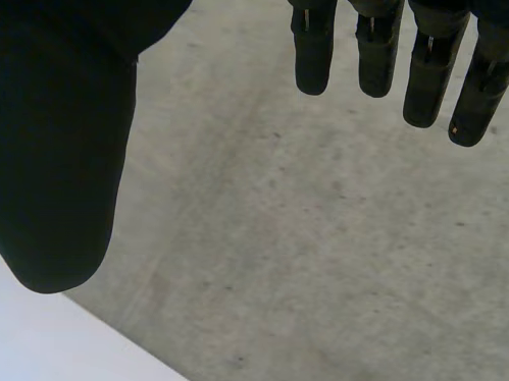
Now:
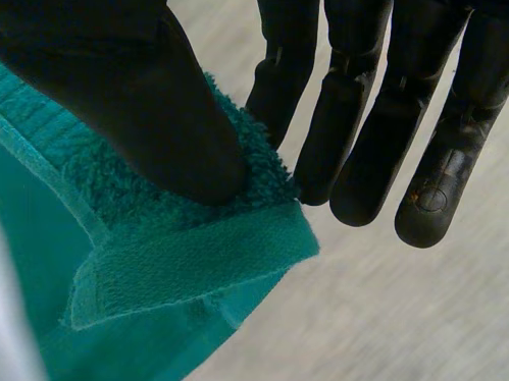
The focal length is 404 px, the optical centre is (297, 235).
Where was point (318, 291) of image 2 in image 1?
[456, 356]
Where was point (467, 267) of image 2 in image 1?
out of view
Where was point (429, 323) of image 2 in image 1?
out of view
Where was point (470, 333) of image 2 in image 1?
out of view
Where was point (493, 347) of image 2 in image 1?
out of view
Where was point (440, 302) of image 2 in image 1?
out of view
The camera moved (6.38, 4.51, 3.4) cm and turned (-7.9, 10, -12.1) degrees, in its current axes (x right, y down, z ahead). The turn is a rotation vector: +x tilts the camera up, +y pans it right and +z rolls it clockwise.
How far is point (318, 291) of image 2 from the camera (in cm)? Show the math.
In image 1: (456, 356)
Lens distortion: small
Without the rotation = (456, 356) rotated by (7.9, -10, 12.1) degrees = (355, 314)
Shift in x = 355 - 318 = 37 px
Pixels from centre = 355 - 297 = 58 px
Depth = (focal length * move right - pixels from centre * move ahead) / shift = (404 * 6.38 - 58 * 3.4) / 37 = (2577.52 - 197.2) / 37 = 2380.32 / 37 = 64.3 cm
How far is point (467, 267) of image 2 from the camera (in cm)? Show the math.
In image 1: out of view, so can't triangulate
Depth ≈ 62.9 cm
